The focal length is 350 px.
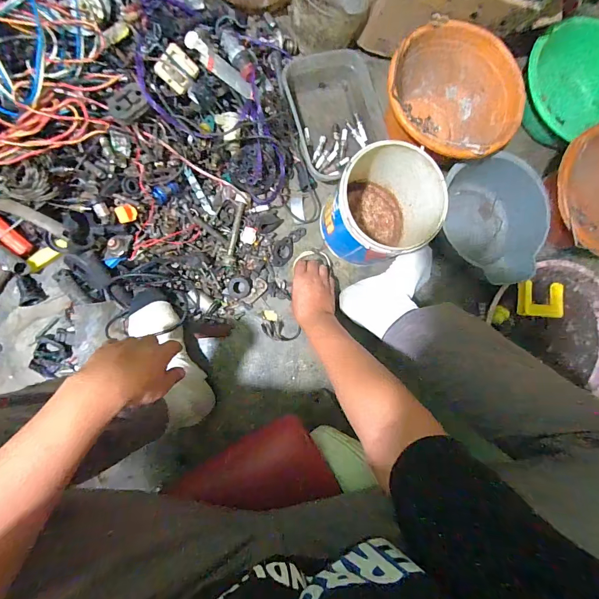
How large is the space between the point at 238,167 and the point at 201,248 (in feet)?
0.567

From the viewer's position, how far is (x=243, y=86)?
622 mm

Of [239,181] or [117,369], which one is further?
[239,181]

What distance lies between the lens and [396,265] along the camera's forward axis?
694 mm

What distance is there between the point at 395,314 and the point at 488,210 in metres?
0.358

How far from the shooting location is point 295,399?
2.321 feet

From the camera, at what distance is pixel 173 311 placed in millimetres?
644

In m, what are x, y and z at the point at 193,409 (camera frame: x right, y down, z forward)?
(-0.185, 0.191, 0.605)

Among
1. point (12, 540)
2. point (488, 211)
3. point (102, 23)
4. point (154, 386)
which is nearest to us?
point (12, 540)

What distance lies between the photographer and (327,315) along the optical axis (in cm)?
59.7

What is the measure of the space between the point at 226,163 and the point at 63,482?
566mm

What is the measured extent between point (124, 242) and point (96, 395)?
0.388 m

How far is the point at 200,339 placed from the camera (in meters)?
0.716

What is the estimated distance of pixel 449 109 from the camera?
73.8cm

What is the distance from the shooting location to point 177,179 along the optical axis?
0.654 m

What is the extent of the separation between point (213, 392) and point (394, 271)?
424mm

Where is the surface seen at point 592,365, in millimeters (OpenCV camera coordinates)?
(658, 147, 781)

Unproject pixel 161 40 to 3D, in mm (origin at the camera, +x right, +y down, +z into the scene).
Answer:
(-237, -445, 596)

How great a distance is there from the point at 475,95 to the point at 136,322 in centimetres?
79.8

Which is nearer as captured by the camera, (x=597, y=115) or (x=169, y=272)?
(x=169, y=272)

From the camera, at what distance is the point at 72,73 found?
569 mm

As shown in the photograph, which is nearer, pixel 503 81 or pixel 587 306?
pixel 503 81

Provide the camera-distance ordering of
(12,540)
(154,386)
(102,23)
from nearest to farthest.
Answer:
(12,540), (154,386), (102,23)
